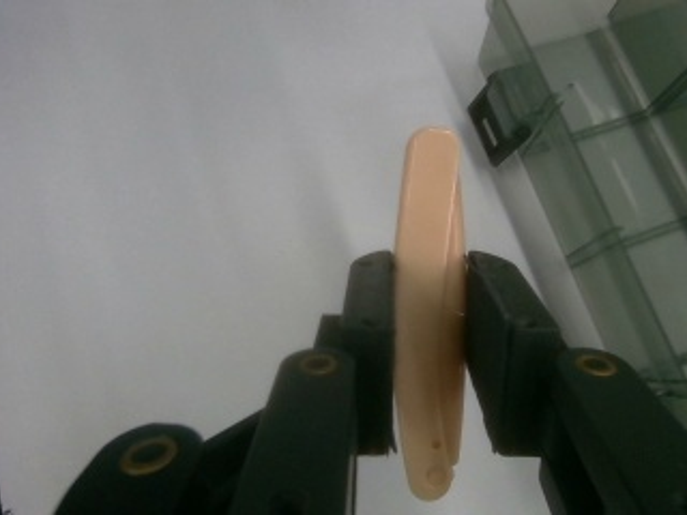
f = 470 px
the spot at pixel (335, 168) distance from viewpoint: 191 millimeters
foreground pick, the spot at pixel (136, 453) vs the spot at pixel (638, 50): the spot at pixel (136, 453)
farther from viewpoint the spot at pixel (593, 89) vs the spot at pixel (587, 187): the spot at pixel (593, 89)
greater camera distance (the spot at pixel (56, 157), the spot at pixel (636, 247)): the spot at pixel (56, 157)
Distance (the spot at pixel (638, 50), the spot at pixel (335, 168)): 135 millimeters
